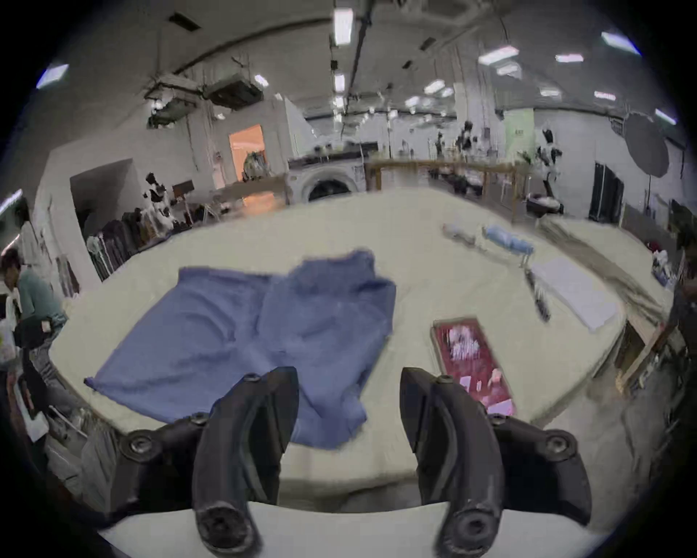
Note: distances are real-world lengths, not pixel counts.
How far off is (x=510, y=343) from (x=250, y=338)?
1.241 feet

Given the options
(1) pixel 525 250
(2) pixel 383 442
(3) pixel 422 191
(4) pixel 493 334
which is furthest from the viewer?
(3) pixel 422 191

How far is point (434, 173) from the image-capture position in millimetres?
5491

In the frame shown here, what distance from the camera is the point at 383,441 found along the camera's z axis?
0.161m

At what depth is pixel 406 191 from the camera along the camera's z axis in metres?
1.085

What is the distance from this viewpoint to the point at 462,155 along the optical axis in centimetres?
333.3

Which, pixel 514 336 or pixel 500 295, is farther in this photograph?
pixel 500 295

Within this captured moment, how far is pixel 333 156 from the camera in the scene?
1388 mm

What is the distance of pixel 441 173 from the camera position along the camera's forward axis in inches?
210.41

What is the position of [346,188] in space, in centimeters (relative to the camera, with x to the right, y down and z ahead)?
(-1.3, -72.9, 155.7)

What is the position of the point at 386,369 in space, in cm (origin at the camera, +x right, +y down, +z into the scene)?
(4.6, 10.9, 23.1)

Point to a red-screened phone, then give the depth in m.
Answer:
[472, 361], 0.208 m

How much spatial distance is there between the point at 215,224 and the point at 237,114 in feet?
20.834

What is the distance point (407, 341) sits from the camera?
0.260 metres

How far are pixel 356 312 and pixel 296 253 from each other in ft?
0.989

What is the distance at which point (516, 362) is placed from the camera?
0.194 meters

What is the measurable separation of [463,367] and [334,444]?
166 mm

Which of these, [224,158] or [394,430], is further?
[224,158]
